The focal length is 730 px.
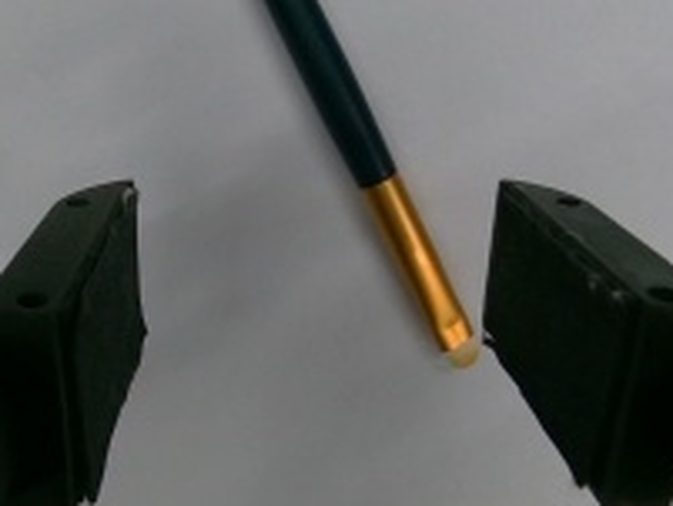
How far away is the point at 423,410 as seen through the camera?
5.85 inches

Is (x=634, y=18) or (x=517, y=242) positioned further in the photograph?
(x=634, y=18)

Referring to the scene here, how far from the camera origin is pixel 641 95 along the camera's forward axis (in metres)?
0.139

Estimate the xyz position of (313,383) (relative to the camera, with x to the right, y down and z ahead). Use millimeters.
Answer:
(-5, 25, 142)

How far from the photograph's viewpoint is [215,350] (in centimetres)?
13.6

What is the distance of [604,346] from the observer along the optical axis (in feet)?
0.256

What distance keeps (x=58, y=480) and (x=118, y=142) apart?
64 millimetres

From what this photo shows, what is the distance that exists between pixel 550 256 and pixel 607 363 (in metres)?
0.016

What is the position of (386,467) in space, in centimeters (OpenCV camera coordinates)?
(1.0, 4.4, 15.0)

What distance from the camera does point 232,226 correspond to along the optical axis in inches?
5.10

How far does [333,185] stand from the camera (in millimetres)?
132

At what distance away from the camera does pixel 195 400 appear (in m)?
0.138

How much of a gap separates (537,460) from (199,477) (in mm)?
71

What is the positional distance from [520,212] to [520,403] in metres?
0.068

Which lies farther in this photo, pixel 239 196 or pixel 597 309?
pixel 239 196

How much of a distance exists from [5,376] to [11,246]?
0.057 m

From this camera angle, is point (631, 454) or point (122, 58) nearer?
point (631, 454)

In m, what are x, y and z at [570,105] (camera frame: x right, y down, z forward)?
(0.043, -0.027, 0.137)

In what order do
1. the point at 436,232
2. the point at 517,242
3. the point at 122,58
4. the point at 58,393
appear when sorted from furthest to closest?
the point at 436,232, the point at 122,58, the point at 517,242, the point at 58,393

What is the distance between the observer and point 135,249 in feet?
0.338

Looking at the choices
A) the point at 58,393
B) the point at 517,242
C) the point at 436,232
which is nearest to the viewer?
the point at 58,393

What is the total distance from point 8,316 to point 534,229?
0.062 m

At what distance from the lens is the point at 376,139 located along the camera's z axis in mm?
129
